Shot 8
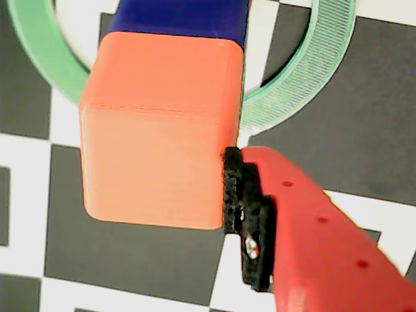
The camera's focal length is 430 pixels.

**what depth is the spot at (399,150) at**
The depth is 11 cm.

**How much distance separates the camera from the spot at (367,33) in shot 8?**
It's roughly 9 cm from the lens.

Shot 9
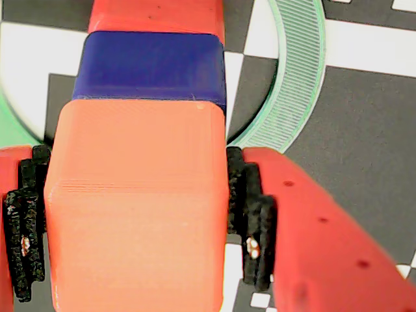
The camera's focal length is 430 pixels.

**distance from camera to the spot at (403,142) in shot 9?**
Estimated at 8 cm.

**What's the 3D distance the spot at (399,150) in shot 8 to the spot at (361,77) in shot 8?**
Just about 2 cm.

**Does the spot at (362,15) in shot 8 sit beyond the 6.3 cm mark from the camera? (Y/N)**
Y

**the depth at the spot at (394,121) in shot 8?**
10 cm from the camera.

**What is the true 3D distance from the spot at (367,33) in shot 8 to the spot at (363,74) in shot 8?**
~1 cm

